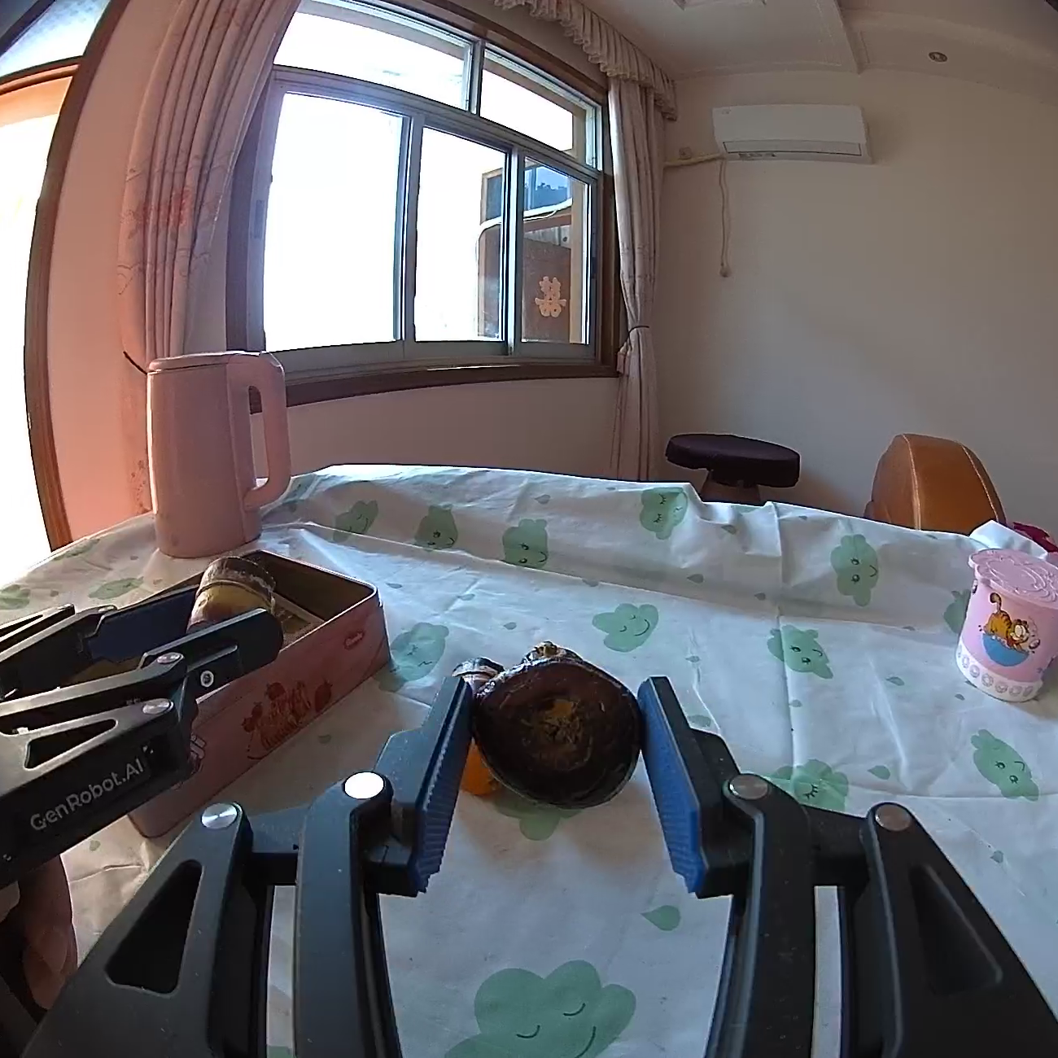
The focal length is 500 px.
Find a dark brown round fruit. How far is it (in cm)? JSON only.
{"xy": [558, 745], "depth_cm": 10.8}
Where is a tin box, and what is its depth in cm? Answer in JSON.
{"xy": [318, 652], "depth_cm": 24.6}
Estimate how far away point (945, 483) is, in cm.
97.9
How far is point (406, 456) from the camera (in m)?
1.538
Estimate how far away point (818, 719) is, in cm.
24.5
